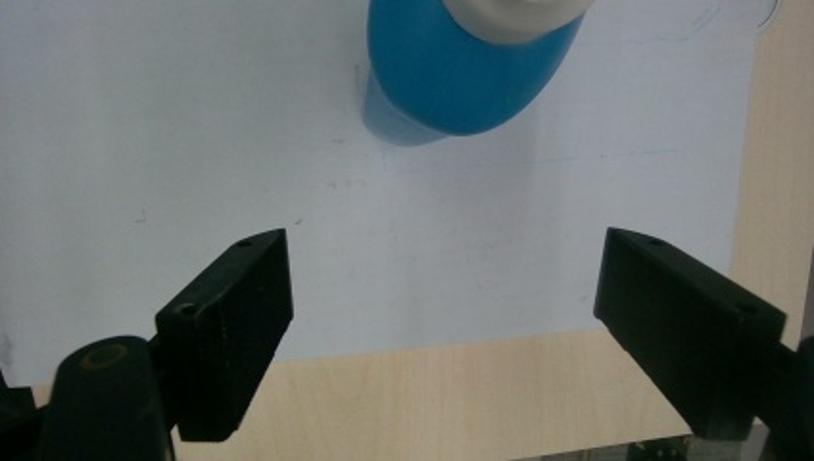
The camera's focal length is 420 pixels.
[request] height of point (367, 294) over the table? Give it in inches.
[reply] 0.0 inches
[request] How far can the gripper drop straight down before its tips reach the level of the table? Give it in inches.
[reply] 6.2 inches
